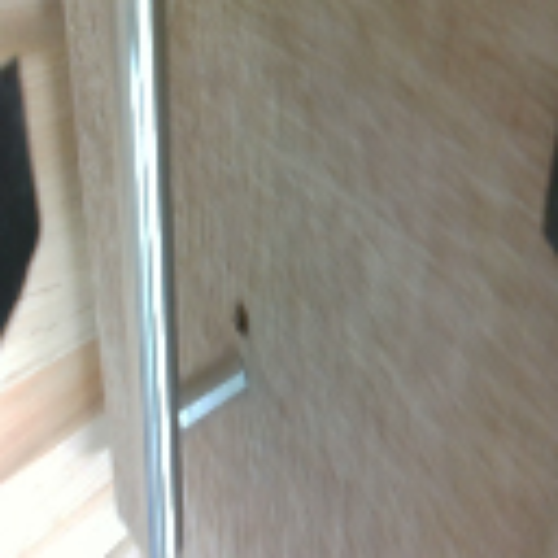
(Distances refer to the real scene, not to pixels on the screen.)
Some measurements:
distance from the spot at (2, 403) to the spot at (6, 394) ... 0.4 cm
distance from camera to the spot at (37, 490) ... 28.0 cm
the spot at (2, 403) camera range ... 25.4 cm
the spot at (28, 534) camera distance ... 28.2 cm
depth reading for the spot at (6, 394) ... 25.4 cm
3D dist the spot at (37, 490) to the spot at (28, 534) ... 1.9 cm
